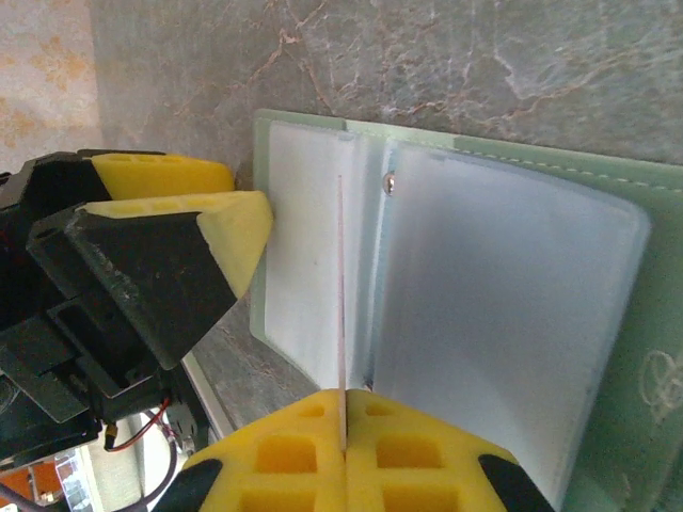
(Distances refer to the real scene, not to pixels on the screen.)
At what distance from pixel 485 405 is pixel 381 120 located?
0.084m

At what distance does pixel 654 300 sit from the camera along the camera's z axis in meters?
0.075

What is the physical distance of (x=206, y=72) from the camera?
0.732 feet

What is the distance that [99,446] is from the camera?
26.72 inches

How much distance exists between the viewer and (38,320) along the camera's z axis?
0.124 metres

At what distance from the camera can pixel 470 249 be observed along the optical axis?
103 millimetres

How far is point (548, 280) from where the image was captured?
3.47 inches

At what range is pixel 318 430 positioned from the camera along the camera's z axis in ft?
0.237

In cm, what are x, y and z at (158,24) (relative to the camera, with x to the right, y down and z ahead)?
(-12.5, -15.2, 27.5)

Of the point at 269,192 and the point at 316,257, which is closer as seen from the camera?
the point at 316,257

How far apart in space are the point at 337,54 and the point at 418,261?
0.237ft

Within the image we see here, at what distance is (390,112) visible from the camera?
0.120 metres

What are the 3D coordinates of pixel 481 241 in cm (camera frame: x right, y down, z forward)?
(3.3, -0.3, 10.0)

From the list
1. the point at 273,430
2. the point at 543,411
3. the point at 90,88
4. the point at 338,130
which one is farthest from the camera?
the point at 90,88

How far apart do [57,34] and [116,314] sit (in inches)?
20.03

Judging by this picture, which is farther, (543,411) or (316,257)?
(316,257)

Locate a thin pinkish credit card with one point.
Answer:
[342, 300]

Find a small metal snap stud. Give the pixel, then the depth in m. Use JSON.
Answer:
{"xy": [392, 184], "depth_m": 0.123}

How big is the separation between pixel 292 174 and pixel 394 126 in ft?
0.197
